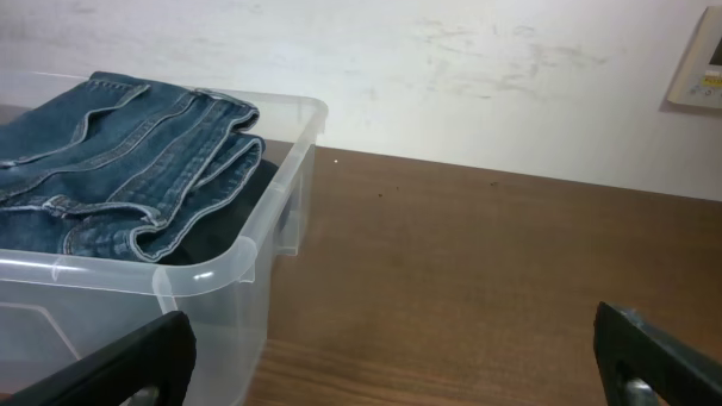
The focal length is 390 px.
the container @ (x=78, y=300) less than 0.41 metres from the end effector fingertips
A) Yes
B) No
A)
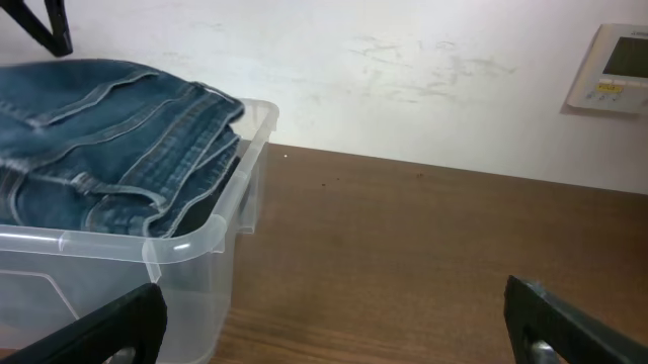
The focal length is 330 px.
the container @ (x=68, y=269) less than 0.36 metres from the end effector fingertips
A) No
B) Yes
B)
